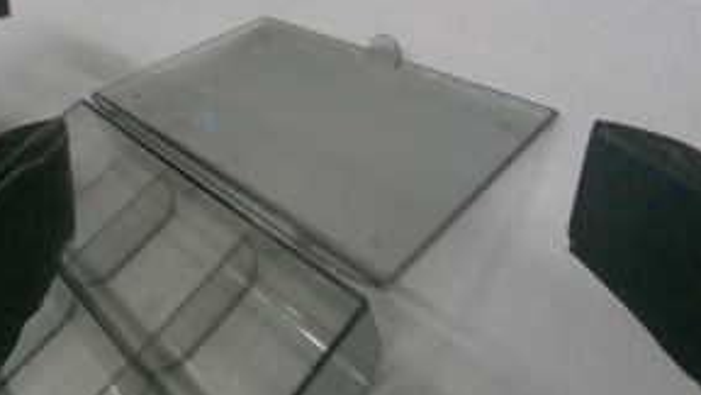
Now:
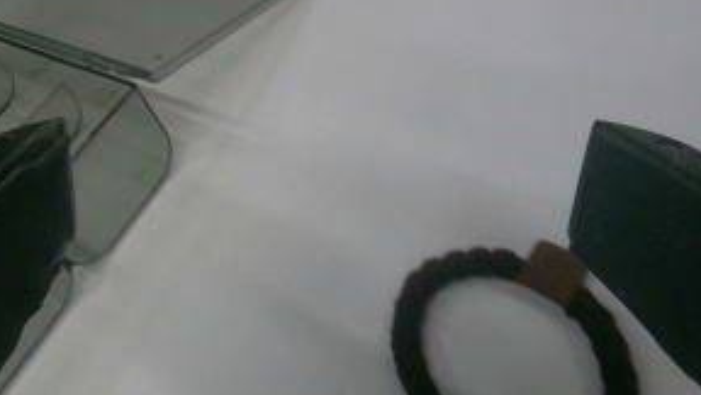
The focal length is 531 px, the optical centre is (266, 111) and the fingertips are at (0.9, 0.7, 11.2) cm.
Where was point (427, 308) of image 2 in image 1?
out of view
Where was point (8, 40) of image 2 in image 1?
[185, 173]
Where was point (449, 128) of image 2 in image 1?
out of view
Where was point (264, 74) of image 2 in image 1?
[488, 258]
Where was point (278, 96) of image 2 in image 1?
[512, 298]
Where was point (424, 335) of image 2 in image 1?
out of view
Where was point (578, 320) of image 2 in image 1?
out of view
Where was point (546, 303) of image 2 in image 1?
out of view
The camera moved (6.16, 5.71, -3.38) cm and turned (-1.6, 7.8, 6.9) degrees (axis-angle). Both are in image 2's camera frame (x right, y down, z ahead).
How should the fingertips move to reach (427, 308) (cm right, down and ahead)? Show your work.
Match in image 1: out of view, so can't triangulate
Depth by eye ≈ 15.6 cm
Right of the camera = (x - centre x) · depth / focal length = (427 - 266) · 15.6 / 531 = 4.7 cm
Down from the camera = (y - centre y) · depth / focal length = (308 - 111) · 15.6 / 531 = 5.8 cm
Offset = (right, down, depth) - fingertips = (4.7, 5.8, 15.6) - (0.9, 0.7, 11.2) = (3.8, 5.1, 4.4) cm
If I closed now, would that point be between the fingertips? no
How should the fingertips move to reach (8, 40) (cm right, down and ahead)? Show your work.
Match in image 1: (185, 173)
Lens distortion: small
Corrected for the turn = (185, 173) rotated by (1.6, -7.8, -6.9) degrees = (117, 174)
Shift in y = 174 - 40 = 134 px
Pixels from centre = 174 - 111 = 63 px
Depth = (focal length · move down - pixels from centre · move ahead) / shift = (531 · 5.71 - 63 · (-3.38)) / 134 = (3032.01 - (-212.94)) / 134 = 3244.95 / 134 = 24.2 cm
Right of the camera ≈ -11.9 cm
Down from the camera ≈ -3.3 cm
Offset = (right, down, depth) - fingertips = (-11.9, -3.3, 24.2) - (0.9, 0.7, 11.2) = (-12.8, -4.0, 13.0) cm
If I closed now, would that point be between the fingertips? no
